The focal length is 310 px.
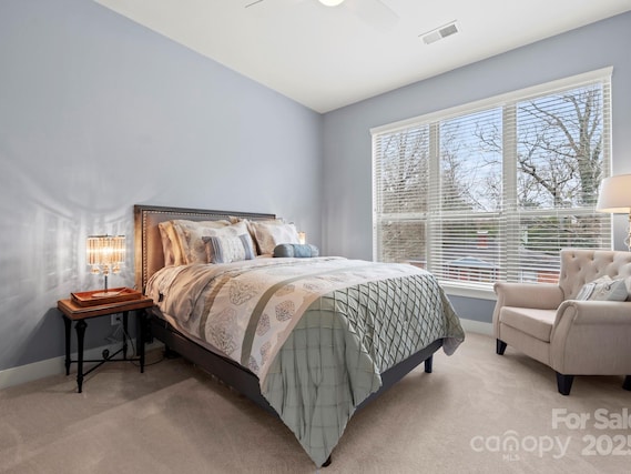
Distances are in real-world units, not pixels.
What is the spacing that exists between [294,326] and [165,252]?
189cm

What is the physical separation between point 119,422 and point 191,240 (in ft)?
4.51

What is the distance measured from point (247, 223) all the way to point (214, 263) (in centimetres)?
90

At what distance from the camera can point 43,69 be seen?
2.26 metres

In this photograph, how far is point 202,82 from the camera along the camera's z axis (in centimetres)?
325

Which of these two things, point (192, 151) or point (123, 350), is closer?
point (123, 350)

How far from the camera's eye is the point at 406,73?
364 centimetres

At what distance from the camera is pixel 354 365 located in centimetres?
144

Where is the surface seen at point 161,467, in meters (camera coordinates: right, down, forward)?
(-0.71, 1.06, 1.42)

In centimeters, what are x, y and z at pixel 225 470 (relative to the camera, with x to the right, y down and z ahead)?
(-41, 105, 141)

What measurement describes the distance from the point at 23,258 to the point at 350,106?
402 centimetres

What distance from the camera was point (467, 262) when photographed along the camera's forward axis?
3508 millimetres

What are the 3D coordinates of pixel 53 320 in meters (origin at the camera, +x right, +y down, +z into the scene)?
(-1.98, 0.63, 2.33)

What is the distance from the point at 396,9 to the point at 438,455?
10.4ft

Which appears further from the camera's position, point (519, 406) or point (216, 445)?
point (519, 406)

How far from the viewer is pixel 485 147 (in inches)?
134

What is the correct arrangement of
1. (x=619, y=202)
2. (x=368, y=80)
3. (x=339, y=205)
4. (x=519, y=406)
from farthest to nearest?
1. (x=339, y=205)
2. (x=368, y=80)
3. (x=619, y=202)
4. (x=519, y=406)

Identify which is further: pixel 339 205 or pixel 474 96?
pixel 339 205

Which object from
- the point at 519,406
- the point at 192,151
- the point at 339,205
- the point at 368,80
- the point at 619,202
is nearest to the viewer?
the point at 519,406

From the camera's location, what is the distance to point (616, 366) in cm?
204

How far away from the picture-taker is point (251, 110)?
12.4ft

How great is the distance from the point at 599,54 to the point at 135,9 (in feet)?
13.1

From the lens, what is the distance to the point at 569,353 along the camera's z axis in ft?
6.68
